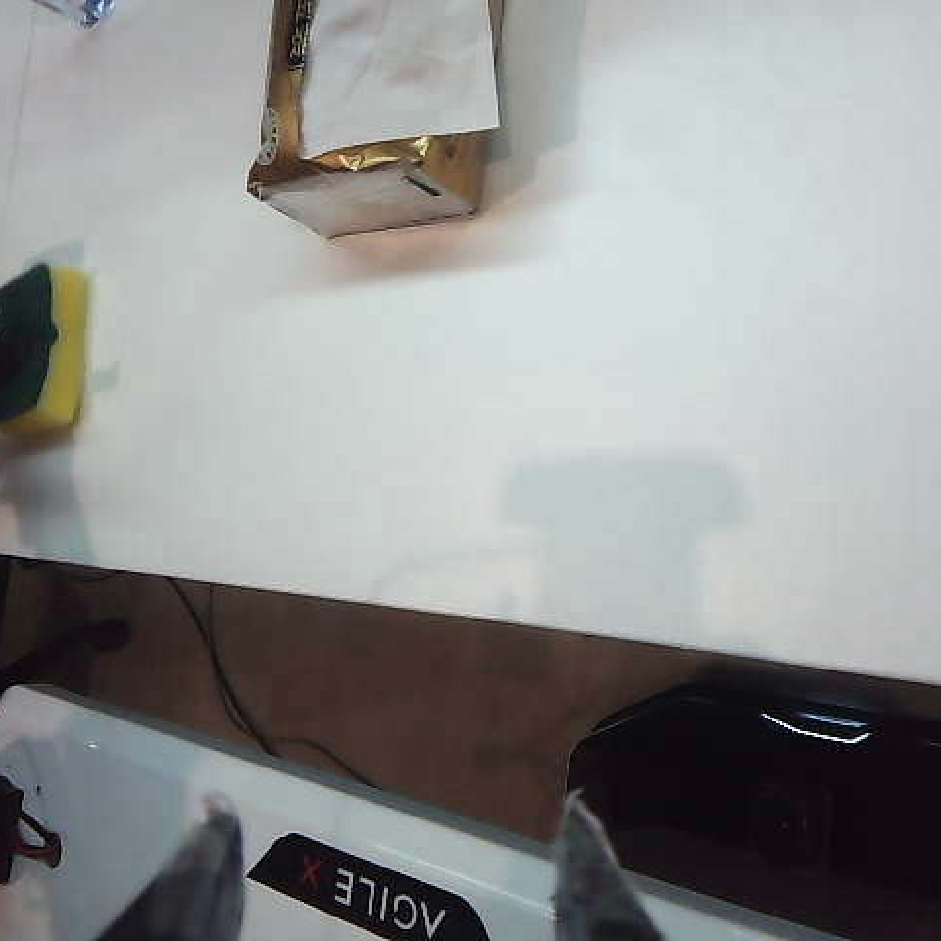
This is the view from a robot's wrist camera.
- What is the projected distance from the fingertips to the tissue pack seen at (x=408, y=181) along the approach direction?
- 32 cm
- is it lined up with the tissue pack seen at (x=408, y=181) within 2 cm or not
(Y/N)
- N
